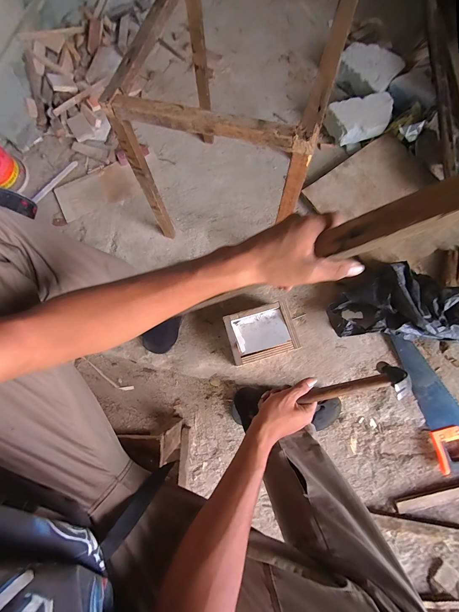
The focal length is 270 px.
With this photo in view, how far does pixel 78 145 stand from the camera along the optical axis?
0.89 meters

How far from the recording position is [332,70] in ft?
1.28

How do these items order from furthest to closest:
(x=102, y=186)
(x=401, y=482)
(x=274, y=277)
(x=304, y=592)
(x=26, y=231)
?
1. (x=102, y=186)
2. (x=401, y=482)
3. (x=26, y=231)
4. (x=304, y=592)
5. (x=274, y=277)

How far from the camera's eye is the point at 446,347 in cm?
67.2

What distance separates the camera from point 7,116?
0.83 metres

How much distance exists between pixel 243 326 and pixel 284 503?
0.35 metres

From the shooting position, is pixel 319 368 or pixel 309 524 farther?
pixel 319 368

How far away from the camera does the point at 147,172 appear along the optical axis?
54.3 centimetres

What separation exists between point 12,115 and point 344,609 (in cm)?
134.8

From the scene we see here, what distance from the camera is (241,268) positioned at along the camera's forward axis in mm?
279

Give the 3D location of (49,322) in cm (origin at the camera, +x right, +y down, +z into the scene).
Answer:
(-18.6, 1.7, 27.5)

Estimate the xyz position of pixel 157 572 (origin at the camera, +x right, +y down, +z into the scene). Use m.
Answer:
(-0.089, 0.328, 0.327)

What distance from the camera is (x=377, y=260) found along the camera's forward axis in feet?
2.46

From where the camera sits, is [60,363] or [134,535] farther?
[134,535]

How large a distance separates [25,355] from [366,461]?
0.77 m

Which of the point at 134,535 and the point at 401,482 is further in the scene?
the point at 401,482

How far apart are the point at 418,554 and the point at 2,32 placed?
191.1 cm

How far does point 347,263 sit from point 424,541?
0.76 m

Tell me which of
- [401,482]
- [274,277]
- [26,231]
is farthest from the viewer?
[401,482]

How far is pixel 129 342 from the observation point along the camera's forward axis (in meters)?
0.72

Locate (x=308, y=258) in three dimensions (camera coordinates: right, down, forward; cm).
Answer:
(8.0, -4.8, 27.0)

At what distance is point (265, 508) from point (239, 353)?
15.58 inches

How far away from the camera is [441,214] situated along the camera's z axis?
0.686 feet
